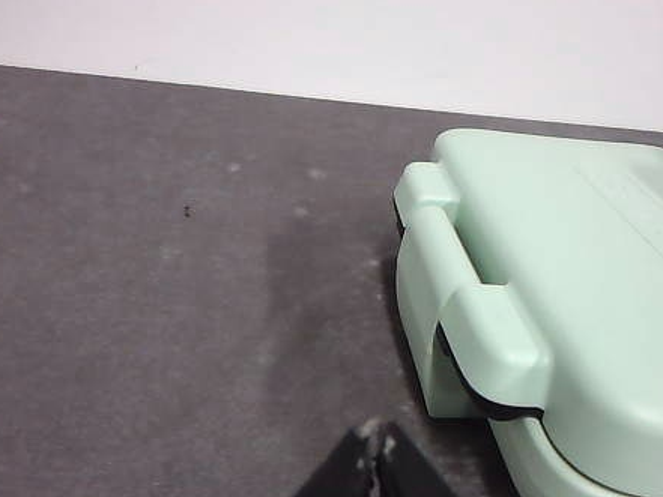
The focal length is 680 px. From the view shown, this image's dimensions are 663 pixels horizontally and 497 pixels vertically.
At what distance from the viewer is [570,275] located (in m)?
0.263

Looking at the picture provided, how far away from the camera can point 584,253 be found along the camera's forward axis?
0.921 feet

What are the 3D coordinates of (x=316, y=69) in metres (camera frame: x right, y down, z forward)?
(-0.015, -0.181, 0.704)

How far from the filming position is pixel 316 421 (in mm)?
303

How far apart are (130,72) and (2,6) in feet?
0.387

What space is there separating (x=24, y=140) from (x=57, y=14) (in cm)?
18.0

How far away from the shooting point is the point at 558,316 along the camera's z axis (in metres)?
0.240

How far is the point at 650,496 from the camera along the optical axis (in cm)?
21.0

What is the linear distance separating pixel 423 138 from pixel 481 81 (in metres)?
0.125

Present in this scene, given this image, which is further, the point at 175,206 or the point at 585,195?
the point at 175,206

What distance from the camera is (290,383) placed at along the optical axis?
32.4 centimetres

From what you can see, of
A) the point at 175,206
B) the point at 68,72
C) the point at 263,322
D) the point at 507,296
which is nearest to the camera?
the point at 507,296

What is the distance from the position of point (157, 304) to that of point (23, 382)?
0.263 feet

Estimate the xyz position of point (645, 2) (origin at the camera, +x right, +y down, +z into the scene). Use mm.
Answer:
(323, -253, 699)

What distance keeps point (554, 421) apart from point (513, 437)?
0.086 ft

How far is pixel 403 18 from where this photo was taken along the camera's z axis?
2.258ft

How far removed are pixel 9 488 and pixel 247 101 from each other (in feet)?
1.608

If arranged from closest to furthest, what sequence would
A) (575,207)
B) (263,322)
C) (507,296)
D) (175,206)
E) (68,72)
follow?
1. (507,296)
2. (575,207)
3. (263,322)
4. (175,206)
5. (68,72)

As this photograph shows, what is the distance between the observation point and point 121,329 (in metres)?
0.346

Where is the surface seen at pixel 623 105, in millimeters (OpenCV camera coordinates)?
(324, -159, 751)

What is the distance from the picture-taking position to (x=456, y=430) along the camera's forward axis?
30.7 centimetres

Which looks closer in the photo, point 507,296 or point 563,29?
point 507,296

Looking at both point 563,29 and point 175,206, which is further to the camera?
point 563,29
